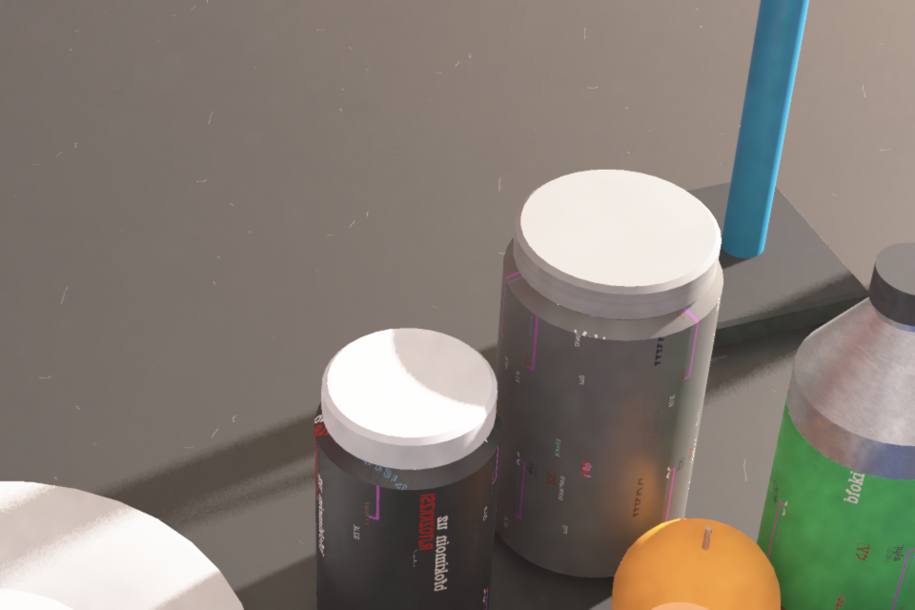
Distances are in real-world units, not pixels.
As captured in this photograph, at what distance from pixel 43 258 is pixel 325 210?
0.454ft

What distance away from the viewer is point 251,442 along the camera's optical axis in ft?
2.541

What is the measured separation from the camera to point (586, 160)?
0.948 meters

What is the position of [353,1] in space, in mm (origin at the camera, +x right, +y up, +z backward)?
(-61, 176, -1065)

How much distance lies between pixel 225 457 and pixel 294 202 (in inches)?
7.21

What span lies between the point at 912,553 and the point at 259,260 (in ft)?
1.153

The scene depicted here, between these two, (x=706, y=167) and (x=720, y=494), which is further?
(x=706, y=167)

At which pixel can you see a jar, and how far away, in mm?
(406, 475), 618 mm

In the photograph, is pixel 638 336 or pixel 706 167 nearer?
pixel 638 336

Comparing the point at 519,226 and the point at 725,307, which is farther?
the point at 725,307

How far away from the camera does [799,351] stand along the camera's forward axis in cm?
65.9

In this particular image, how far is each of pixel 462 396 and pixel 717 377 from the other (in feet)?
0.739

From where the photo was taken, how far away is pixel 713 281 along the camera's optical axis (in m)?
0.660

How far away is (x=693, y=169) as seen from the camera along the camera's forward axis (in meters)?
0.946

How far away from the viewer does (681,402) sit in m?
0.670

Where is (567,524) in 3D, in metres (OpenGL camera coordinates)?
(0.042, -0.084, -0.698)

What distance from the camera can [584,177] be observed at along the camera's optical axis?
0.679 metres

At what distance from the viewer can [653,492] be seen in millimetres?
693
